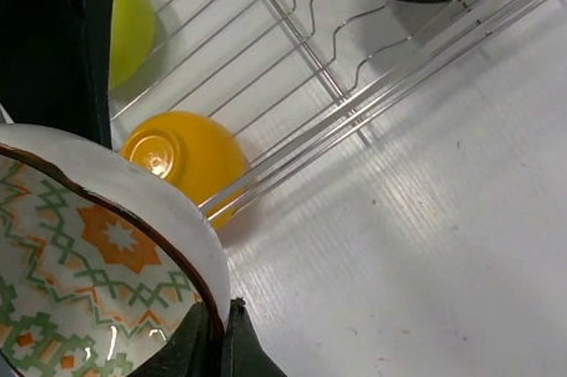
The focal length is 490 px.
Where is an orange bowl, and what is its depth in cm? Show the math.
Pixel: (187, 157)
Endpoints: (142, 121), (234, 181)
Size in the image = √((234 - 142)² + (181 - 121)²) = 110 px
Physical size ≈ 8.7 cm
Distance = focal length × physical size / size in the image = 490 × 8.7 / 110 = 38.8 cm
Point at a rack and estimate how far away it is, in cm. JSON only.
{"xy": [327, 76], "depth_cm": 41.3}
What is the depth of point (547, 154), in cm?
35.1
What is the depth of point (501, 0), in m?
0.372
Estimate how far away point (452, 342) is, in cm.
36.0
